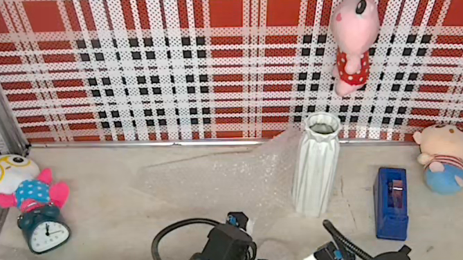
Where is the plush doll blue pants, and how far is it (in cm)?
(446, 153), 114.5 cm
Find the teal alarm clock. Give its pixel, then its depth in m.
(45, 229), 1.016 m
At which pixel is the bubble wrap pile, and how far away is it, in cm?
(257, 182), 110.1 cm
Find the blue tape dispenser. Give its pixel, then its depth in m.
(392, 220), 1.022 m
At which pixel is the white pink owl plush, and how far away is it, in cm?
(11, 181), 107.9 cm
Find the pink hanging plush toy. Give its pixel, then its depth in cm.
(353, 43), 93.9 cm
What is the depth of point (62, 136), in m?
1.270
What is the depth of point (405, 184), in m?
1.084
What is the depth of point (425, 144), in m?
1.157
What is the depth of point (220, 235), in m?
0.735
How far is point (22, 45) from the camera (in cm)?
106.2
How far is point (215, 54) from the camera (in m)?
1.100
